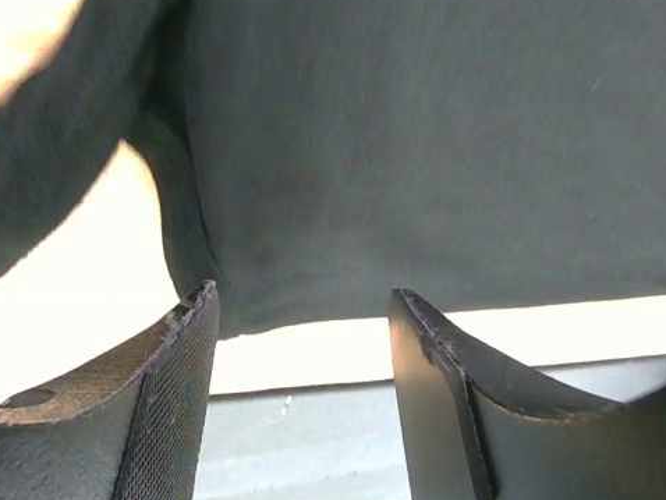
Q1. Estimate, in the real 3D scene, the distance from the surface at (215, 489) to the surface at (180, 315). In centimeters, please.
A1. ~17 cm

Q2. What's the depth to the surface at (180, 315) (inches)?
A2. That's 5 in.

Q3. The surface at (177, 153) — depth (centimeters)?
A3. About 14 cm.

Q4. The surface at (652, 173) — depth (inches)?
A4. About 9 in.

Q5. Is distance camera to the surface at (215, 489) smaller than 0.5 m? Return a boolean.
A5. true

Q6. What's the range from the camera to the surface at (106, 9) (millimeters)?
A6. Around 113 mm.

